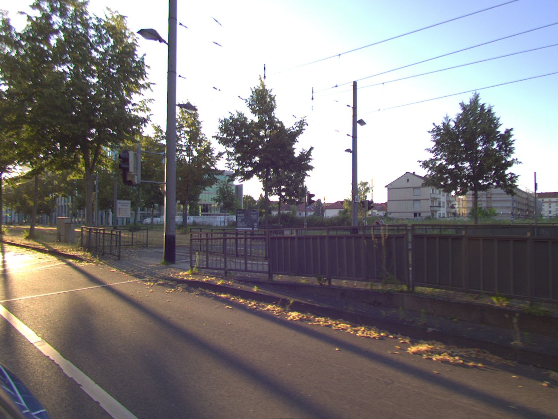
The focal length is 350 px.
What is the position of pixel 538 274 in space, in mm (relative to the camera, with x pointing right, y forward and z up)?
(2966, 3915, -725)

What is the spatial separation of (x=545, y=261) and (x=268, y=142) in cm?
2031

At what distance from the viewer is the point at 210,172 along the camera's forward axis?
3109 cm

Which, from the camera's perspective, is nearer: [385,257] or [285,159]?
[385,257]

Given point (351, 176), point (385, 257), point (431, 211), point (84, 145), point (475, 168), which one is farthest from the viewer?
point (431, 211)

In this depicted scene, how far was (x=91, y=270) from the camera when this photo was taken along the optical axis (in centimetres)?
1008

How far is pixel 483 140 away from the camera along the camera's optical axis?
23894 millimetres

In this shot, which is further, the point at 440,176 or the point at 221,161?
the point at 221,161

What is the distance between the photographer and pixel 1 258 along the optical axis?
536 inches

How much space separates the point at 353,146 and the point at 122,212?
52906 mm

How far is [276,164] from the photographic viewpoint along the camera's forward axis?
23192 mm

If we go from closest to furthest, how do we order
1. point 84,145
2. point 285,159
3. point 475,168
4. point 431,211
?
1. point 84,145
2. point 285,159
3. point 475,168
4. point 431,211

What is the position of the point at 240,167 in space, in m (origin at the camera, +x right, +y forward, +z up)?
(-2.68, 24.39, 2.89)

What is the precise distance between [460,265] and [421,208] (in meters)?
79.1

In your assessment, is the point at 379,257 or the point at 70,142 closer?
the point at 379,257

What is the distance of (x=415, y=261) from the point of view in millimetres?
4850

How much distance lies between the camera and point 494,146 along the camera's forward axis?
1019 inches

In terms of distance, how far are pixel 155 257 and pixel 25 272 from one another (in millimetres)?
3819

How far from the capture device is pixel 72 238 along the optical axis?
1930 cm

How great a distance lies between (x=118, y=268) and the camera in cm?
1035

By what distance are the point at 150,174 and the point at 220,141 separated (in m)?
17.2

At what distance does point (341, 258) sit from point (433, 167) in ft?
76.8

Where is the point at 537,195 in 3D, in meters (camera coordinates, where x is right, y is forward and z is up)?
(10.54, 13.94, 0.58)
